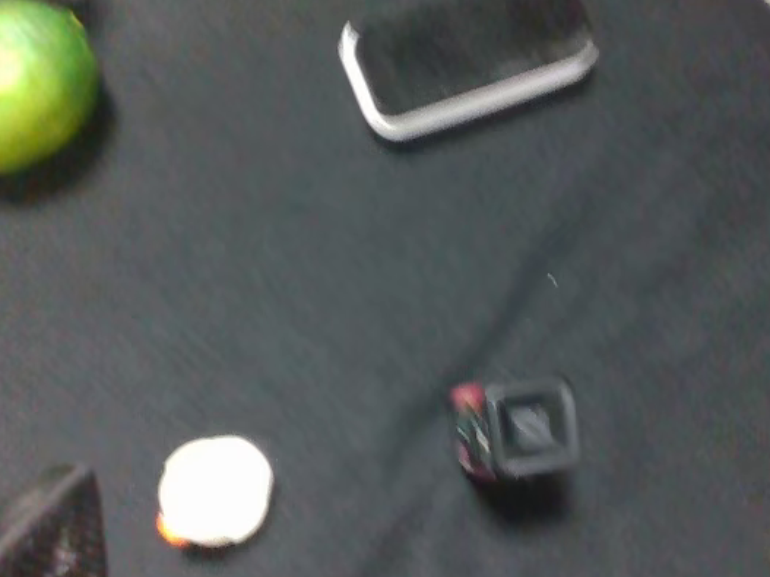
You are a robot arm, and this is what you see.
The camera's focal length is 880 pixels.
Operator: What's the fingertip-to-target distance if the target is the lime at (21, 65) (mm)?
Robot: Roughly 345 mm.
